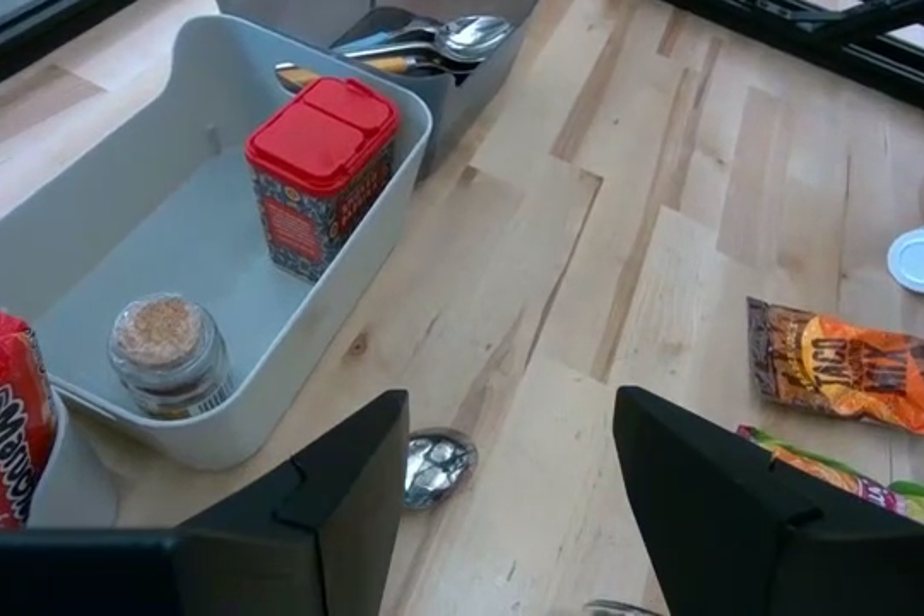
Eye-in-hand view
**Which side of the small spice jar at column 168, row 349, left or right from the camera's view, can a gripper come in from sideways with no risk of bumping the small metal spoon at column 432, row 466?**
Left

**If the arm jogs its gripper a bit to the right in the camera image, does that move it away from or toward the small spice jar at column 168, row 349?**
Away from

